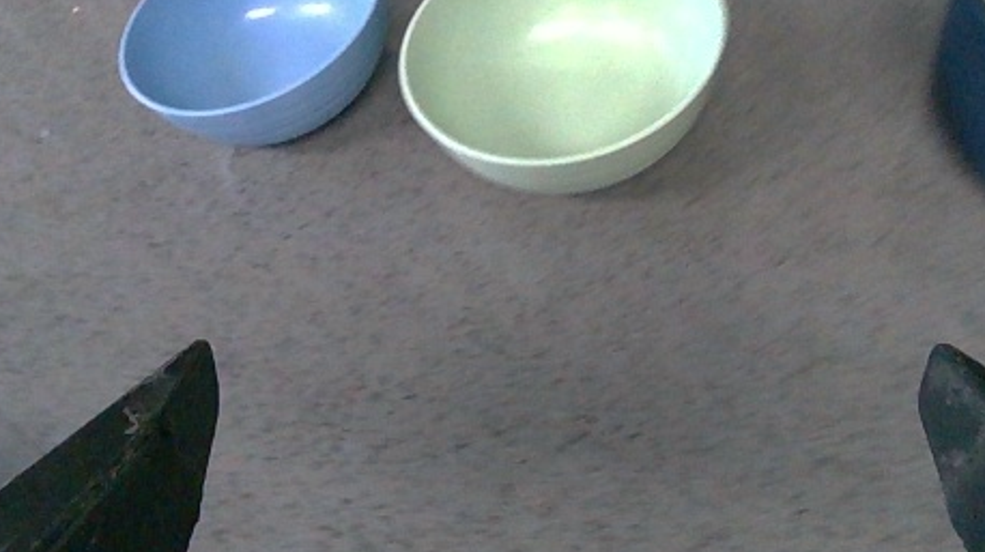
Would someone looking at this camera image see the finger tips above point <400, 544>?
yes

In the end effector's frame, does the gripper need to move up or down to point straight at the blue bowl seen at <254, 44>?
down

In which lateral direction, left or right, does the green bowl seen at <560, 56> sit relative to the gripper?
right

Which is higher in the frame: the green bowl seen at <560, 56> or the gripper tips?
the green bowl seen at <560, 56>

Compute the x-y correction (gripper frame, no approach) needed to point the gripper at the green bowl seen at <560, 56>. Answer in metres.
right: 0.027 / down: 0.083

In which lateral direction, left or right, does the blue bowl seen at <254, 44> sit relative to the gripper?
left

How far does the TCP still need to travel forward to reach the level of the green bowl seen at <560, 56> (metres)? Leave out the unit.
0.296

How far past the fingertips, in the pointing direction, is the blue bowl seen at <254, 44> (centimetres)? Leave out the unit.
34.7

